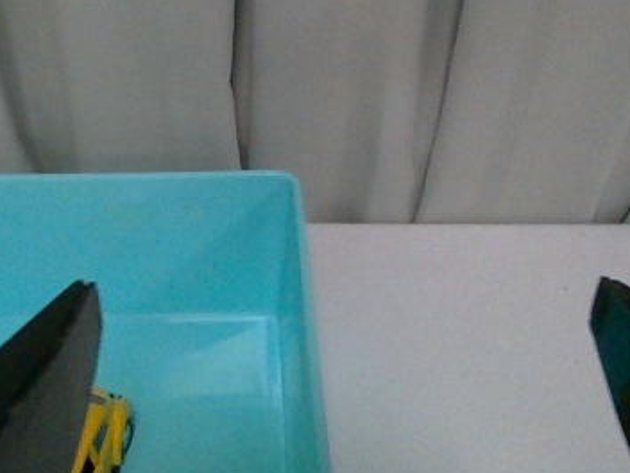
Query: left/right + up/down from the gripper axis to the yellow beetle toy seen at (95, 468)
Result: 8.8cm to the left, then 22.4cm down.
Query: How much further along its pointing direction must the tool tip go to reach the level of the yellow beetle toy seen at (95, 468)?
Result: 12.8cm.
